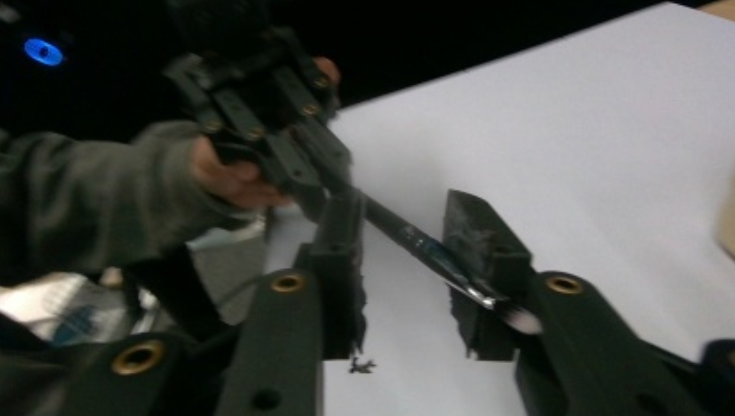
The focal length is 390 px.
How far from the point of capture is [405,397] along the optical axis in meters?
0.221

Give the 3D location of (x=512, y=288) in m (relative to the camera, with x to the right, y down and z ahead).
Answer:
(0.028, 0.016, 0.075)

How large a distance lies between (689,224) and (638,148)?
0.278 ft

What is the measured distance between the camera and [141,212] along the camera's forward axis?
302 millimetres

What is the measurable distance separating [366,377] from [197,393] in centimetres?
19.4

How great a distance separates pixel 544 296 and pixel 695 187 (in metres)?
0.275

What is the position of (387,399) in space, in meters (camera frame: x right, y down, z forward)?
(0.012, 0.111, 0.224)

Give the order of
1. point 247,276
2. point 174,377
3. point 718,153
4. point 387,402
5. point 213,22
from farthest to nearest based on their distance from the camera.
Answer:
point 247,276 > point 718,153 > point 387,402 > point 213,22 > point 174,377

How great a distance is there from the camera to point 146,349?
2.33 inches

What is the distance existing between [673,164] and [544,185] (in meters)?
0.089

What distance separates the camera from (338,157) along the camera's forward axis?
0.151m

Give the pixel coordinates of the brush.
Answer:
(416, 242)

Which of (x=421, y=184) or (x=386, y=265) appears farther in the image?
(x=421, y=184)

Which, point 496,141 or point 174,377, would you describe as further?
point 496,141

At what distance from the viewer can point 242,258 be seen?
4.841 feet

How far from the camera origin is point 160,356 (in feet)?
0.188

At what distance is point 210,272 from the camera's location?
4.846 ft

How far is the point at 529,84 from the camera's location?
0.424 meters
